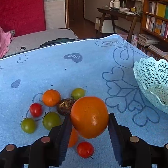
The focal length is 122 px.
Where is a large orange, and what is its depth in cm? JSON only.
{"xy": [89, 117], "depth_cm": 10.1}
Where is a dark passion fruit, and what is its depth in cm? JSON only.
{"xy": [65, 106], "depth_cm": 23.2}
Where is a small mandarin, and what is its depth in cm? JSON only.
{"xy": [51, 97], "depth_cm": 24.0}
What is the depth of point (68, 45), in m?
0.515
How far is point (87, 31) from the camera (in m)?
3.176
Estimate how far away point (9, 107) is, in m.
0.241
